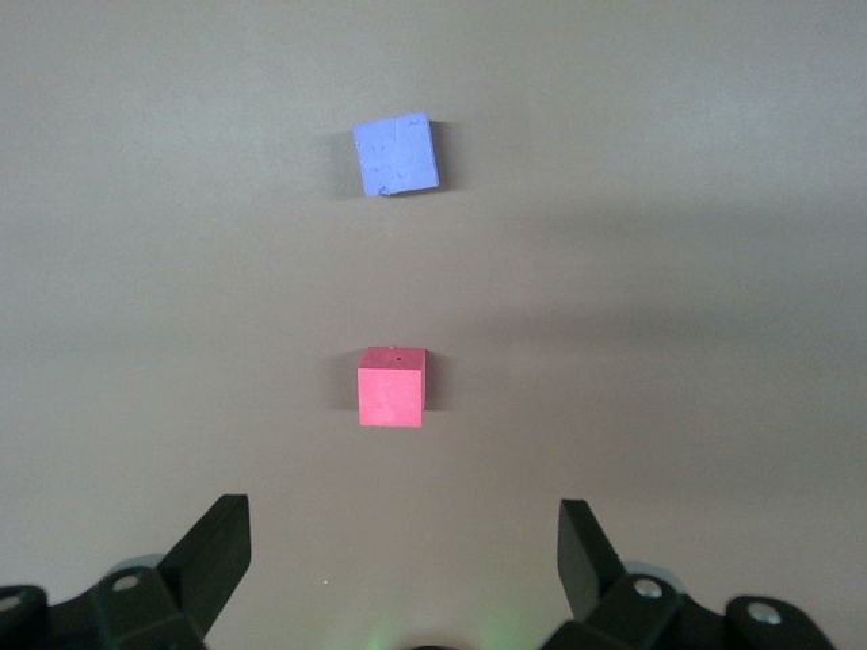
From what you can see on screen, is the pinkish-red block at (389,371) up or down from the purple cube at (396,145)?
down
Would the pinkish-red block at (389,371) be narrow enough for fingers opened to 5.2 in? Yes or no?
yes
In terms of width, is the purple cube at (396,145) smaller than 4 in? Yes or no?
yes
